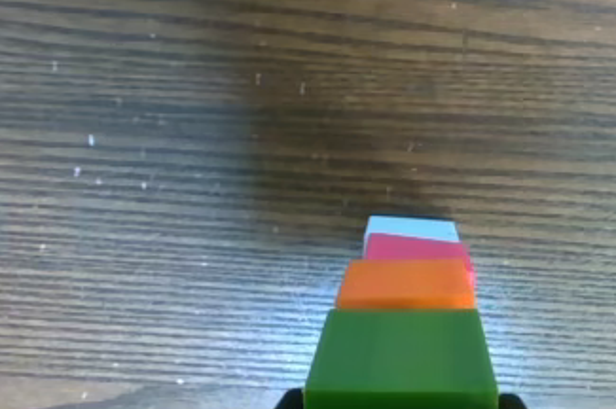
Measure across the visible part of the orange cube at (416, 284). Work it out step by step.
Physical size ≈ 2.5 cm
Opposite edges: (344, 284), (471, 284)
Size in pixels = 471 − 344 = 127 px
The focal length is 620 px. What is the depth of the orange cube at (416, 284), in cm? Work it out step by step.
Distance = focal length × physical size / size in pixels = 620 × 2.5 / 127 = 12.2 cm
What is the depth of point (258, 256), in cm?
19.3
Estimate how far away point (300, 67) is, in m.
0.180
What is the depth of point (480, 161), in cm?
18.6
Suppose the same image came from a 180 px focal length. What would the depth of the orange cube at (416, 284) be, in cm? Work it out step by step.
Distance = focal length × physical size / size in pixels = 180 × 2.5 / 127 = 3.5 cm
